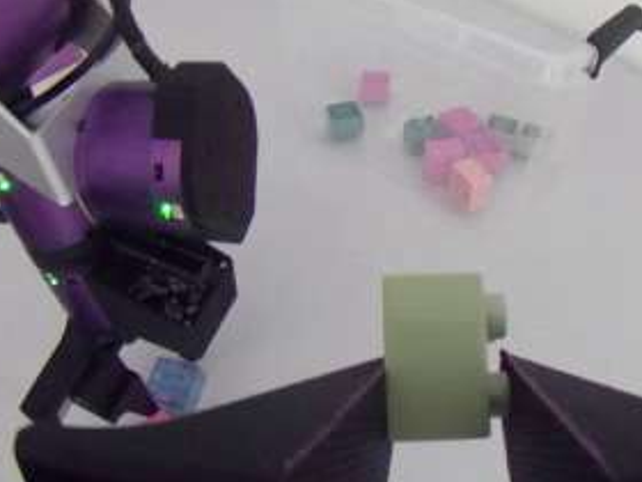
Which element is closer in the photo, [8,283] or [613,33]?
[613,33]

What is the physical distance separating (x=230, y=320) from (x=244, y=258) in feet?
0.186

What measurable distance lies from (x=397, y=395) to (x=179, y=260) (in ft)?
0.492

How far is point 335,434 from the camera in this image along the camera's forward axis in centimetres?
6.2

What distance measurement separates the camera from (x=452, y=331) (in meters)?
0.094

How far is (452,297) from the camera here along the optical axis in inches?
3.77

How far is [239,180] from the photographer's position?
0.203 m

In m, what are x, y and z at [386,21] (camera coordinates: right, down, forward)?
(0.037, -0.143, 0.318)

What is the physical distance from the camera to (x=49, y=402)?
22.5 centimetres

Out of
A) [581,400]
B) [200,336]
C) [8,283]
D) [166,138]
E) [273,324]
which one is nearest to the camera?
[581,400]

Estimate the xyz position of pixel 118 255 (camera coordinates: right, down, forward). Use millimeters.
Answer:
(-90, 7, 218)

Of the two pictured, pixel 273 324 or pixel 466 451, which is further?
pixel 273 324

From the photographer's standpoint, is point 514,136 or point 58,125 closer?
point 58,125

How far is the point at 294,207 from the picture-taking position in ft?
1.452

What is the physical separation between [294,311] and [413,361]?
28.3cm

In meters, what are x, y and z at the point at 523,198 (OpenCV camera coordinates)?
(0.159, -0.034, 0.388)

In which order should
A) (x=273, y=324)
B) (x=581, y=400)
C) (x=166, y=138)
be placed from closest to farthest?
(x=581, y=400)
(x=166, y=138)
(x=273, y=324)

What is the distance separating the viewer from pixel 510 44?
0.875ft

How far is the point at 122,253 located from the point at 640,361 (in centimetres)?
33.5

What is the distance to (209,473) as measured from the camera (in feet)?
0.145

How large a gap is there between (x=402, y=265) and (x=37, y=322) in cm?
30.5

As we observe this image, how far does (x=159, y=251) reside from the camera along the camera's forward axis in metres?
0.221

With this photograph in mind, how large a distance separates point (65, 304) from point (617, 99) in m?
0.595
